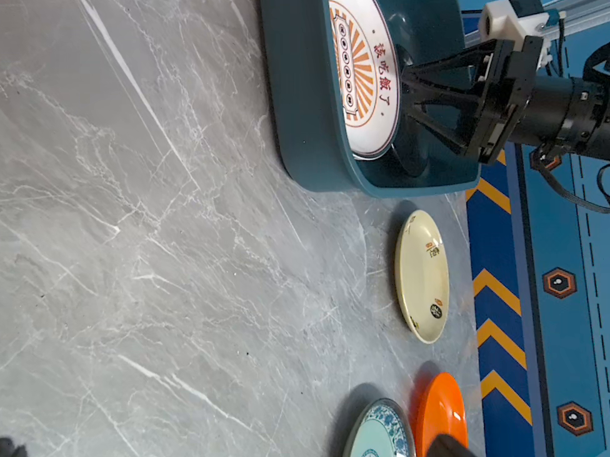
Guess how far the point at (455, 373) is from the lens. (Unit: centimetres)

roughly 66.0 centimetres

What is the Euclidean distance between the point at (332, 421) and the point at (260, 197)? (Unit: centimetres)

roughly 20.3 centimetres

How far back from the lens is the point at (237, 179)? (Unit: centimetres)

roughly 31.4 centimetres

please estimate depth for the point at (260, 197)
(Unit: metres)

roughly 0.335 metres

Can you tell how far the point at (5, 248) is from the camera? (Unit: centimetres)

roughly 17.7 centimetres

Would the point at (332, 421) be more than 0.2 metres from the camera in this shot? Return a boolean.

true

